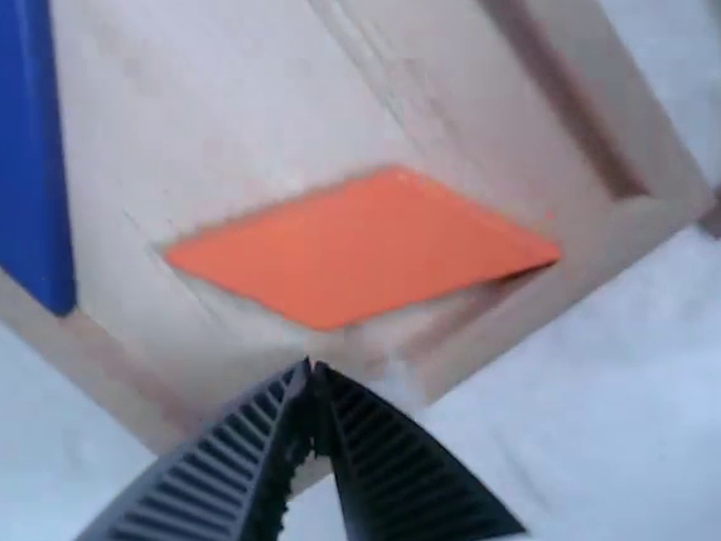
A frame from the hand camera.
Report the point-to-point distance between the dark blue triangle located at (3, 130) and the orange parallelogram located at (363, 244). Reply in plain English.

The distance is about 2.9 inches.

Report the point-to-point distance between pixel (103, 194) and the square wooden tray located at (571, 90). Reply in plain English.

The distance is about 3.7 inches.

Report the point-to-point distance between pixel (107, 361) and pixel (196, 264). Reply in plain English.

The distance is about 1.3 inches.

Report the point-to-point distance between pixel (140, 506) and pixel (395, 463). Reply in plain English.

The distance is about 1.6 inches.

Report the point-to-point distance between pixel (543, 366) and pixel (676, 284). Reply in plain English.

The distance is about 1.3 inches.

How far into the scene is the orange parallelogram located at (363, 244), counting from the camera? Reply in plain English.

The orange parallelogram located at (363, 244) sits about 4.7 inches away.

